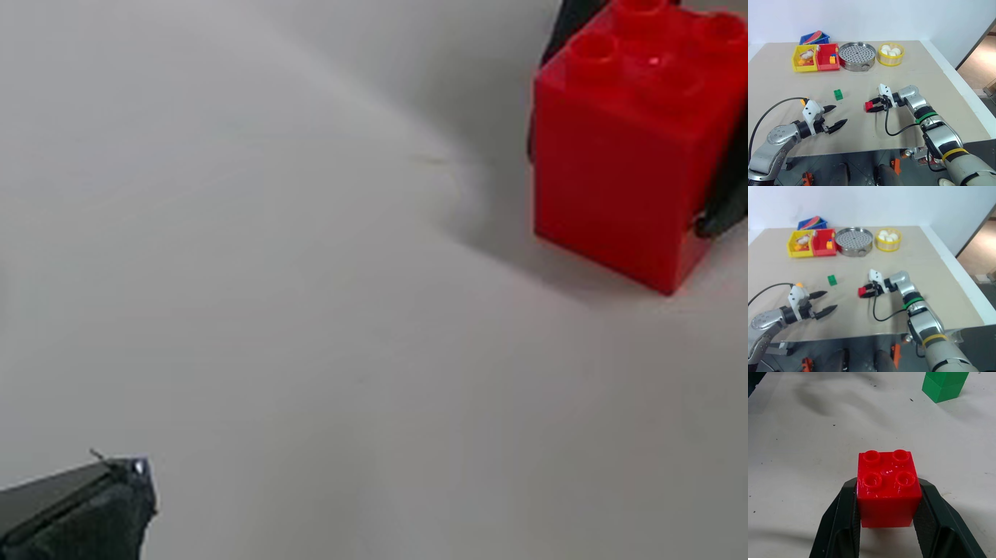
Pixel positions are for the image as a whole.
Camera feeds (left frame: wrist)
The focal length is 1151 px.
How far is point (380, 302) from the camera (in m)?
0.22
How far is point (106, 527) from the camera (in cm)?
9.2
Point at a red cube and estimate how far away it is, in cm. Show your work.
Location: (651, 128)
Edge pixels: (586, 257), (675, 0)
Size in pixels = √((675 − 586)² + (257 − 0)²) = 272 px
Physical size ≈ 4.8 cm
Depth = focal length × physical size ÷ size in pixels = 1151 × 4.8 ÷ 272 = 20.3 cm
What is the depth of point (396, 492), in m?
0.18
